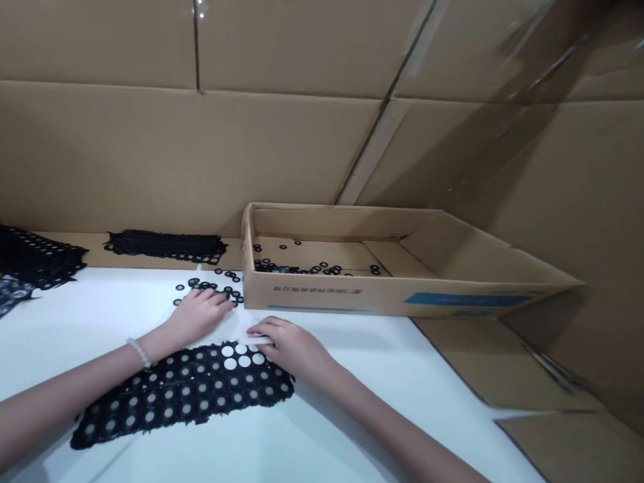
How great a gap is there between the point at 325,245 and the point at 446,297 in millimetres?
293

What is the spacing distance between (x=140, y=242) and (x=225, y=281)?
294 mm

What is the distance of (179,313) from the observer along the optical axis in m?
0.28

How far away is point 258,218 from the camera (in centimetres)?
54.8

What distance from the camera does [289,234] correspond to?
2.043ft

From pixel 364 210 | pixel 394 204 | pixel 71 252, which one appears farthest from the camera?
pixel 394 204

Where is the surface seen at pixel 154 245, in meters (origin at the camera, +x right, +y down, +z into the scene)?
(-0.428, 0.018, 0.449)

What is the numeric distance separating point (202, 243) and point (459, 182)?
0.68 metres

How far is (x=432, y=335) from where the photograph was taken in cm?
48.3

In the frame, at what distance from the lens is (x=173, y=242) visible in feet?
1.59

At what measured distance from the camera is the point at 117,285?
1.049ft

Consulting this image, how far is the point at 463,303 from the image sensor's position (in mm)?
474

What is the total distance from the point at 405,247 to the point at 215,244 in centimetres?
53.4

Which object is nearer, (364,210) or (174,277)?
(174,277)

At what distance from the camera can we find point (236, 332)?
0.34m

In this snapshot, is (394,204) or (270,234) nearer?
(270,234)

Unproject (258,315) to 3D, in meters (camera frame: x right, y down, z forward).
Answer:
(-0.115, 0.190, 0.393)

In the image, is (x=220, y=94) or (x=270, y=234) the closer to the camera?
(x=220, y=94)

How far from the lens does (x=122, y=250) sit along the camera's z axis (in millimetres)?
404

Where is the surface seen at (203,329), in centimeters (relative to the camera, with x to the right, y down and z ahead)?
(-17.1, 18.3, 28.5)

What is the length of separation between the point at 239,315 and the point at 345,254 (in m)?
0.37

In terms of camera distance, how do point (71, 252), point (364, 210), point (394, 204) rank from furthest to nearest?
point (394, 204) > point (364, 210) > point (71, 252)

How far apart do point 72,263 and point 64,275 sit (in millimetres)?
41
